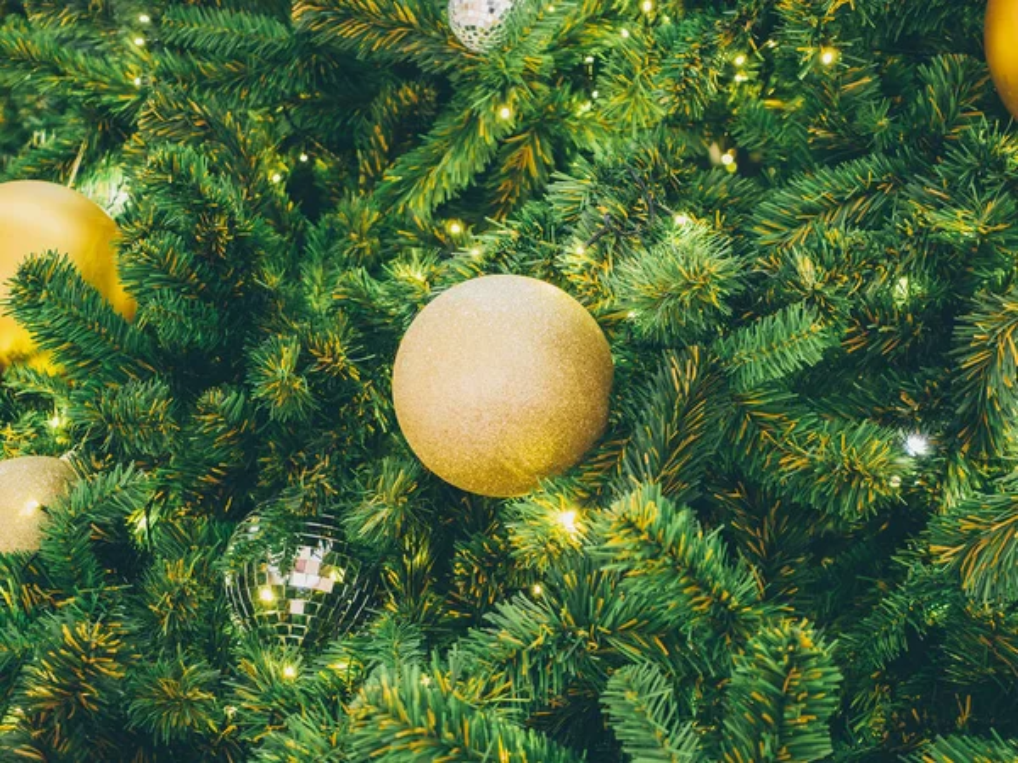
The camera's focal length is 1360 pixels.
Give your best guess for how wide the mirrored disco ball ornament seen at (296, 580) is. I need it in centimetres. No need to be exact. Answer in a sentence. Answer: That'd be about 8 cm.
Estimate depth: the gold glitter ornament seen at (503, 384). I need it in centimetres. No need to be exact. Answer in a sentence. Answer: The gold glitter ornament seen at (503, 384) sits about 71 cm away.
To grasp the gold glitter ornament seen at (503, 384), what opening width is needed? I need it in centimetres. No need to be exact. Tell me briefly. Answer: 12 cm
